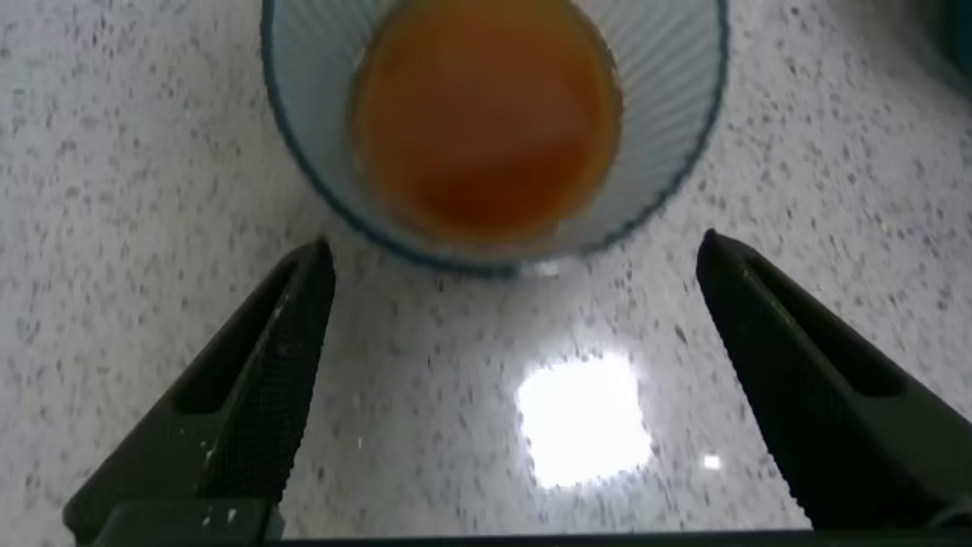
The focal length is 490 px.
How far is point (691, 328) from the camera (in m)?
0.202
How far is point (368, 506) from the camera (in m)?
0.199
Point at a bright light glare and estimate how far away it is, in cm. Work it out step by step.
Location: (585, 414)
Endpoints: (569, 361), (596, 479)
Apparent size = sqrt((596 - 569)^2 + (479 - 361)^2) = 121 px
True size ≈ 5.1 cm
Distance from the camera = focal length * true size / apparent size = 490 * 5.1 / 121 = 20.7 cm
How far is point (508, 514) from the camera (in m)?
0.201
